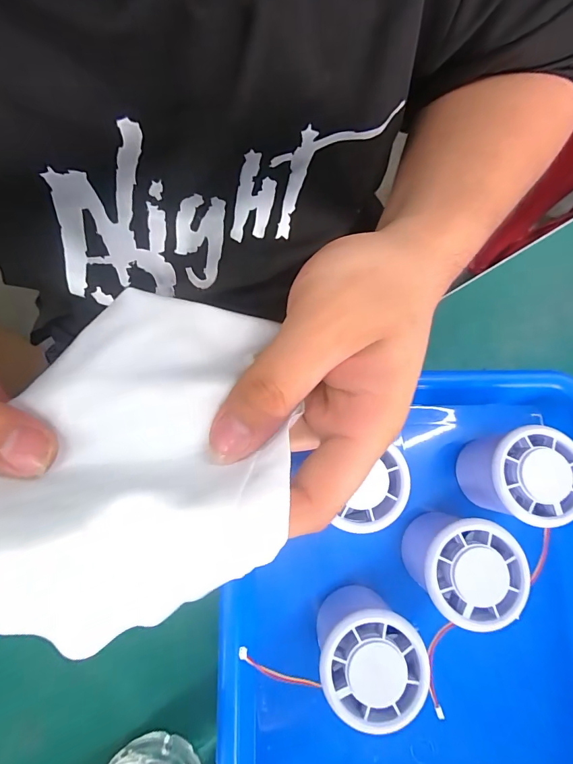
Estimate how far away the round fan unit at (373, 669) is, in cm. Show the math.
Edge pixels: (367, 588), (367, 734)
Physical size ≈ 8.5 cm
Size in pixels = 734 - 588 = 146 px
Focal length ≈ 390 px
Depth = focal length * physical size / size in pixels = 390 * 8.5 / 146 = 22.7 cm
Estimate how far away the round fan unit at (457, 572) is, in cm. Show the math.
Edge pixels: (406, 569), (529, 569)
Physical size ≈ 7.5 cm
Size in pixels = 529 - 406 = 123 px
Depth = focal length * physical size / size in pixels = 390 * 7.5 / 123 = 23.8 cm
